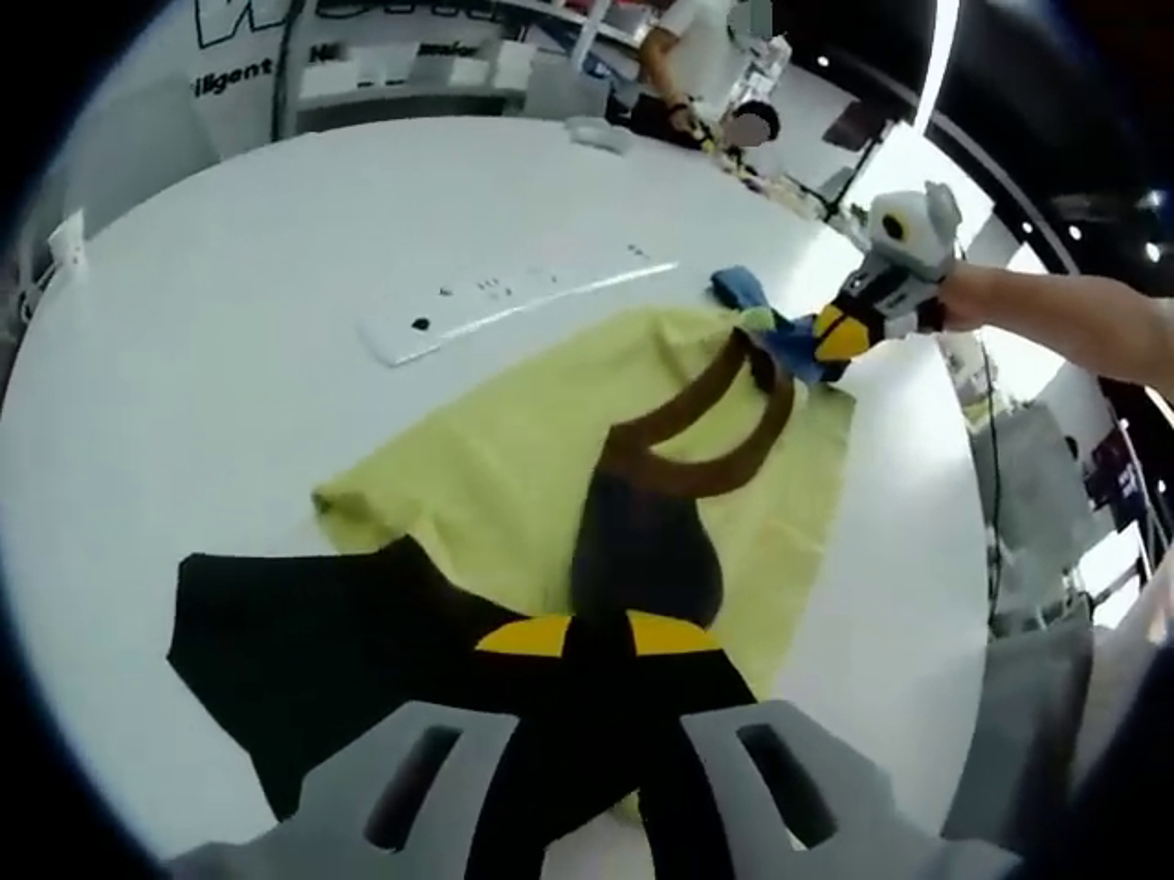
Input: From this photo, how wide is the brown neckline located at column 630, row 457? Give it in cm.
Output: Somewhere near 6.1cm.
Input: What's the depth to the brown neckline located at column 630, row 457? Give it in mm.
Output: 184mm.
